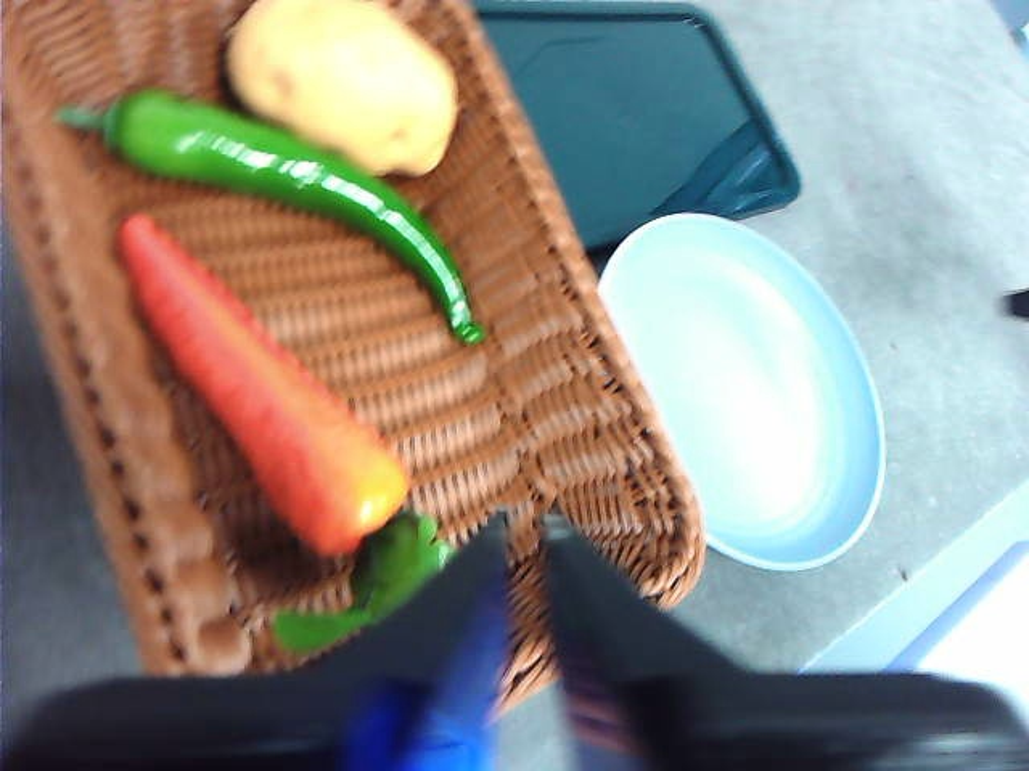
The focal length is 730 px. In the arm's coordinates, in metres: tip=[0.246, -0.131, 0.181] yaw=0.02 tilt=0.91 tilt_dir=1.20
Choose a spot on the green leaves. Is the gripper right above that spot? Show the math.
Green leaves: pixel (378, 571)
Going straight down, the gripper lands at: (318, 664)
Offset right in the image ≈ 0.005 m
Offset up in the image ≈ 0.024 m
Image right, in the arm's axes = (cos(yaw), sin(yaw)) = (cos(0.02), sin(0.02)) = (1.000, 0.020)
Image up, in the arm's axes = (-sin(yaw), cos(yaw)) = (-0.020, 1.000)
Move = offset right × image right + offset up × image up = 0.005 × (1.000, 0.020) + 0.024 × (-0.020, 1.000) = (0.005, 0.024) m
Target = tip + move = (0.246, -0.131) + (0.005, 0.024) = (0.251, -0.107) m
Distance to move = √(0.005² + 0.024²) = 0.025 m
Lined up (within 0.02 m)? 0.025 ≥ 0.02, so no
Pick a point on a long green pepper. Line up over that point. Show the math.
Long green pepper: pixel (306, 175)
Going straight down, the gripper lands at: (318, 664)
Offset right in the image ≈ -0.035 m
Offset up in the image ≈ 0.176 m
Image right, in the arm's axes = (cos(yaw), sin(yaw)) = (cos(0.02), sin(0.02)) = (1.000, 0.020)
Image up, in the arm's axes = (-sin(yaw), cos(yaw)) = (-0.020, 1.000)
Move = offset right × image right + offset up × image up = -0.035 × (1.000, 0.020) + 0.176 × (-0.020, 1.000) = (-0.039, 0.175) m
Target = tip + move = (0.246, -0.131) + (-0.039, 0.175) = (0.207, 0.044) m
Distance to move = √((-0.039)² + 0.175²) = 0.179 m
Lined up before moving (within 0.02 m)? 0.179 ≥ 0.02, so no
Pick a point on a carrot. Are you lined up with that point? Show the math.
Carrot: pixel (259, 386)
Going straight down, the gripper lands at: (318, 664)
Offset right in the image ≈ -0.039 m
Offset up in the image ≈ 0.080 m
Image right, in the arm's axes = (cos(yaw), sin(yaw)) = (cos(0.02), sin(0.02)) = (1.000, 0.020)
Image up, in the arm's axes = (-sin(yaw), cos(yaw)) = (-0.020, 1.000)
Move = offset right × image right + offset up × image up = -0.039 × (1.000, 0.020) + 0.080 × (-0.020, 1.000) = (-0.041, 0.079) m
Target = tip + move = (0.246, -0.131) + (-0.041, 0.079) = (0.205, -0.052) m
Distance to move = √((-0.041)² + 0.079²) = 0.089 m
Lined up (within 0.02 m)? 0.089 ≥ 0.02, so no
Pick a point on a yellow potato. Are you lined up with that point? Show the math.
Yellow potato: pixel (341, 81)
Going straight down, the gripper lands at: (318, 664)
Offset right in the image ≈ -0.031 m, ignoring height (the point only appears right of the landing spot because of the viewpoint)
Offset up in the image ≈ 0.203 m
Image right, in the arm's axes = (cos(yaw), sin(yaw)) = (cos(0.02), sin(0.02)) = (1.000, 0.020)
Image up, in the arm's axes = (-sin(yaw), cos(yaw)) = (-0.020, 1.000)
Move = offset right × image right + offset up × image up = -0.031 × (1.000, 0.020) + 0.203 × (-0.020, 1.000) = (-0.035, 0.202) m
Target = tip + move = (0.246, -0.131) + (-0.035, 0.202) = (0.211, 0.071) m
Distance to move = √((-0.035)² + 0.202²) = 0.205 m
Lined up (within 0.02 m)? 0.205 ≥ 0.02, so no
